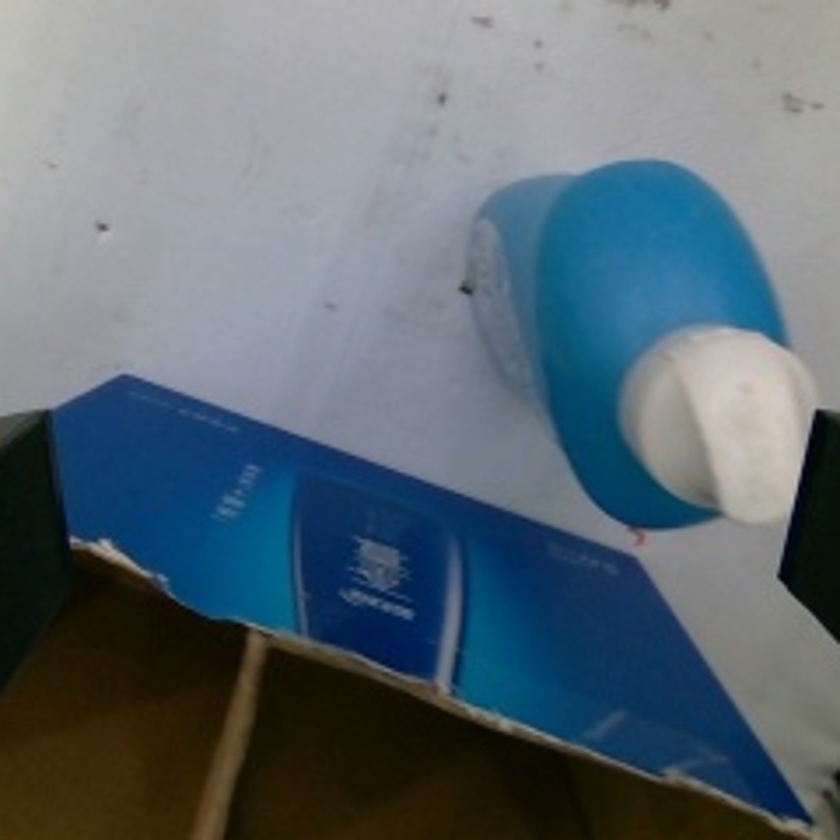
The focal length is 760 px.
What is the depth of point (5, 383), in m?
0.338
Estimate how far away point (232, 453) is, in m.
0.284
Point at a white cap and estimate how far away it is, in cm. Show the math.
Position in the image: (719, 390)
Edges: (696, 500), (734, 329)
Apparent size = √((734 − 696)² + (500 − 329)²) = 175 px
True size ≈ 3.2 cm
Depth = focal length × true size ÷ apparent size = 760 × 3.2 ÷ 175 = 13.9 cm
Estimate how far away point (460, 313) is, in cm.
32.3
